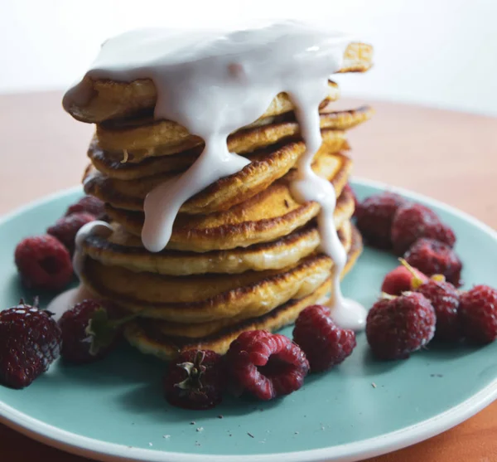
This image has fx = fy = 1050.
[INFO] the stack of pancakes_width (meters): 0.083
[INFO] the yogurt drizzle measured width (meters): 0.088
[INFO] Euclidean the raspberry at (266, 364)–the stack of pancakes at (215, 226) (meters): 0.043
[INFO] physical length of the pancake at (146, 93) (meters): 0.090
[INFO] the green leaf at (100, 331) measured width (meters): 0.009
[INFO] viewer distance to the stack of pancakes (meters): 0.307
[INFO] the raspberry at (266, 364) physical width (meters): 0.023
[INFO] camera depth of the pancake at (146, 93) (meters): 0.301
